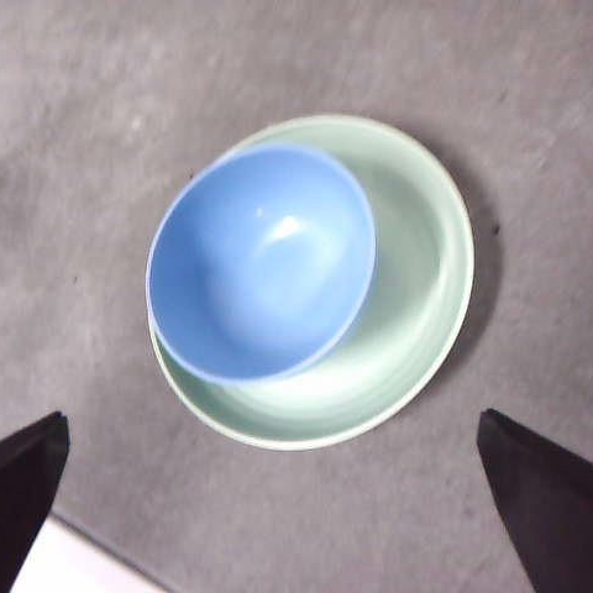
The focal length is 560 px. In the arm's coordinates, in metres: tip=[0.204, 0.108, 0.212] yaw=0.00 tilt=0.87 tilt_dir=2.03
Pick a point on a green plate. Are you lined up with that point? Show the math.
Green plate: at (404, 332)
Going straight down, the gripper lands at: (449, 482)
Gap right in the picture ≈ -0.013 m
Gap up in the picture ≈ 0.077 m
Picture right, in the arm's axes = (cos(yaw), sin(yaw)) = (cos(0.00), sin(0.00)) = (1.000, 0.000)
Picture up, in the arm's axes = (-sin(yaw), cos(yaw)) = (0.000, 1.000)
Move = gap right × picture right + gap up × picture up = -0.013 × (1.000, 0.000) + 0.077 × (0.000, 1.000) = (-0.013, 0.077) m
Goal = tip + move = (0.204, 0.108) + (-0.013, 0.077) = (0.191, 0.185) m
Distance to move = √((-0.013)² + 0.077²) = 0.078 m
Lined up (within 0.02 m)? 0.078 ≥ 0.02, so no
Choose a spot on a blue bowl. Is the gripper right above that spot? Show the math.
Blue bowl: at (261, 260)
Going straight down, the gripper lands at: (449, 482)
Gap right in the picture ≈ -0.098 m
Gap up in the picture ≈ 0.136 m
Picture right, in the arm's axes = (cos(yaw), sin(yaw)) = (cos(0.00), sin(0.00)) = (1.000, 0.000)
Picture up, in the arm's axes = (-sin(yaw), cos(yaw)) = (0.000, 1.000)
Move = gap right × picture right + gap up × picture up = -0.098 × (1.000, 0.000) + 0.136 × (0.000, 1.000) = (-0.098, 0.136) m
Goal = tip + move = (0.204, 0.108) + (-0.098, 0.136) = (0.106, 0.244) m
Distance to move = √((-0.098)² + 0.136²) = 0.168 m
Lined up (within 0.02 m)? 0.168 ≥ 0.02, so no
